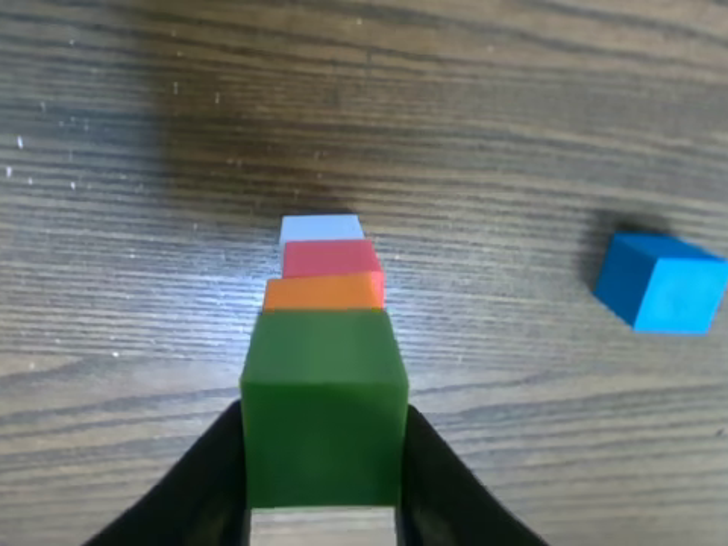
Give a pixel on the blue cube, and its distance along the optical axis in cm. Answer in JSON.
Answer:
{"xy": [665, 282], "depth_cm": 16.8}

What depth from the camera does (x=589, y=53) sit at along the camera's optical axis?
164mm

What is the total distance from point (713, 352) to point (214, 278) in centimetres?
20.1

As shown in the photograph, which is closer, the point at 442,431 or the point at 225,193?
the point at 225,193

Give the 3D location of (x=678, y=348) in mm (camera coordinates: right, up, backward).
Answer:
(126, -30, -210)

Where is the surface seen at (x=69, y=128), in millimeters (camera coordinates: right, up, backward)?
(-95, 47, -152)

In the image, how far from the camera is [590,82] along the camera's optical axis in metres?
0.167

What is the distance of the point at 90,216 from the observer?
0.163 m

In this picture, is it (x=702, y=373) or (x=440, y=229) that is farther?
(x=702, y=373)

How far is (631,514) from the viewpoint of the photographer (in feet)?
0.799

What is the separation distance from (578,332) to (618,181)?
0.196 ft

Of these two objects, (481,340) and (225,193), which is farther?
(481,340)

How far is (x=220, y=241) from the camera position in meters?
0.172

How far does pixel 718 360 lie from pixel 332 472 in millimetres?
200

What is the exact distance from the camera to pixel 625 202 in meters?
0.184

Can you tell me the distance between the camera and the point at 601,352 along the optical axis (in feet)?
0.679

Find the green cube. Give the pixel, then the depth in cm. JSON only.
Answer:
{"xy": [323, 402], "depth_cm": 7.9}

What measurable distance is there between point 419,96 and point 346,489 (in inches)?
4.88

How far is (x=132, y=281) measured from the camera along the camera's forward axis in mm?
173
